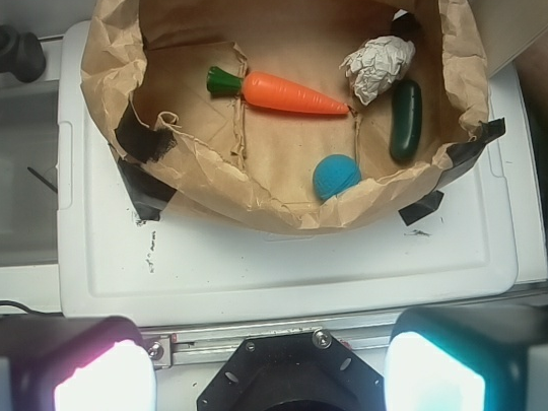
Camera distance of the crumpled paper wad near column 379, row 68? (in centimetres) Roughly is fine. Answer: 27 centimetres
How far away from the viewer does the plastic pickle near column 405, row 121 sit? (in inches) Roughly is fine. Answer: 12 inches
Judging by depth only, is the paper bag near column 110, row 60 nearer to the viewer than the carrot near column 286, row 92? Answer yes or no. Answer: yes
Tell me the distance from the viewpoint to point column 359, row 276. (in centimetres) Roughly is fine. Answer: 29 centimetres
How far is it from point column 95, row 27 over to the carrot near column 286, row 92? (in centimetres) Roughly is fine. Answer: 15 centimetres
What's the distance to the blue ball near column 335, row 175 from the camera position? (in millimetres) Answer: 273 millimetres
